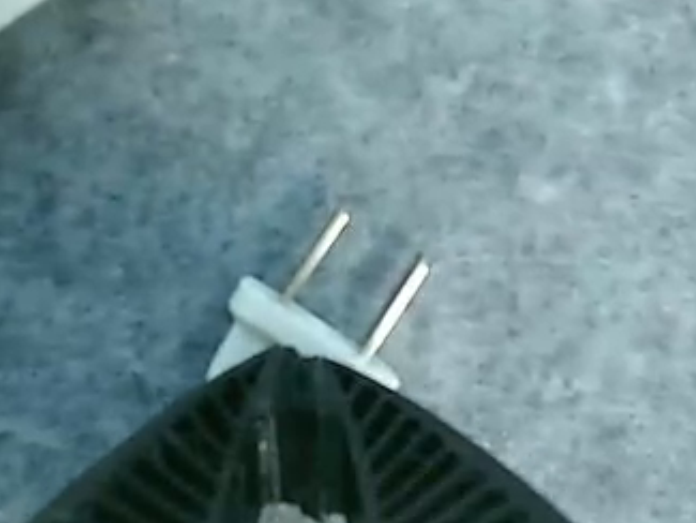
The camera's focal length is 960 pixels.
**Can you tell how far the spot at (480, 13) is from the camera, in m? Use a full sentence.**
Relative to the camera, the spot at (480, 13) sits at a depth of 0.136 metres.

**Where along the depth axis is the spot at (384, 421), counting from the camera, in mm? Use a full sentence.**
The spot at (384, 421) sits 114 millimetres from the camera.

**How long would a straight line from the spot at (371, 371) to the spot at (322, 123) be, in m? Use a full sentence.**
A straight line from the spot at (371, 371) to the spot at (322, 123) would be 0.036 metres long.

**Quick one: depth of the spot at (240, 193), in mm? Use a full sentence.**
The z-distance from the camera to the spot at (240, 193) is 136 millimetres.

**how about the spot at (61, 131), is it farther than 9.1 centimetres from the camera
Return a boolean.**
true

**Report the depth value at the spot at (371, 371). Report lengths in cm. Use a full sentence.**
The z-distance from the camera to the spot at (371, 371) is 13.5 centimetres.

